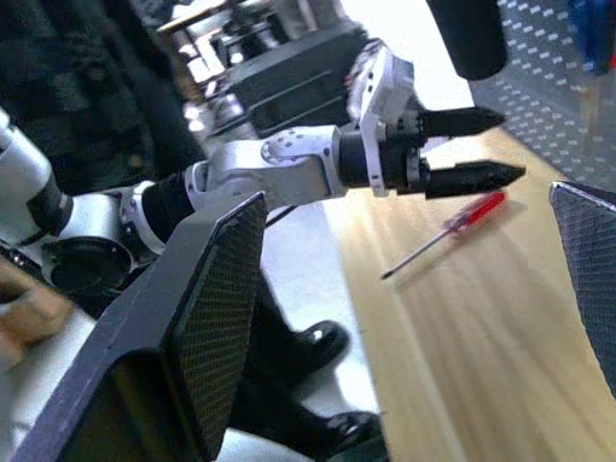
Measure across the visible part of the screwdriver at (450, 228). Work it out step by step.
Real size ≈ 15.0 cm
Opposite edges: (399, 263), (504, 192)
Size in the image = sqrt((504 - 399)^2 + (263 - 192)^2) = 127 px
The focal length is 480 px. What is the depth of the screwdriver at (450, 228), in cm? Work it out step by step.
Depth = focal length * real size / size in the image = 480 * 15.0 / 127 = 56.7 cm
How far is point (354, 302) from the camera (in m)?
0.538
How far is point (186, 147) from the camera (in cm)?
83.1
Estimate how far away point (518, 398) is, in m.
0.371
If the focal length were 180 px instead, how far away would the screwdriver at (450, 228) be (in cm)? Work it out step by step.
Depth = focal length * real size / size in the image = 180 * 15.0 / 127 = 21.3 cm
